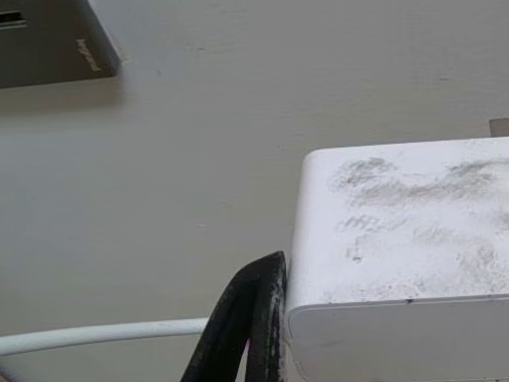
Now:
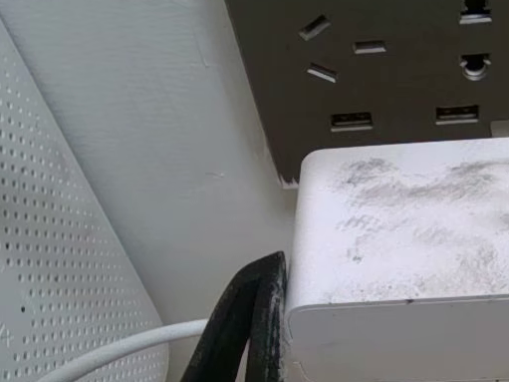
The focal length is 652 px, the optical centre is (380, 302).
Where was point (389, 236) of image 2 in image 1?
moved
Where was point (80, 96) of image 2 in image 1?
out of view
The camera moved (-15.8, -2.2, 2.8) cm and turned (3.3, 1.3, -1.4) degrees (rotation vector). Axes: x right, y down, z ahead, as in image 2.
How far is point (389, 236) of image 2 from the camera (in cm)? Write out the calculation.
Same point in image 1: it moved, so can't triangulate
Estimated depth ≈ 12.6 cm
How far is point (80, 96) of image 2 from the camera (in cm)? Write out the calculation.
Same point in image 1: out of view, so can't triangulate
Estimated depth ≈ 18.3 cm
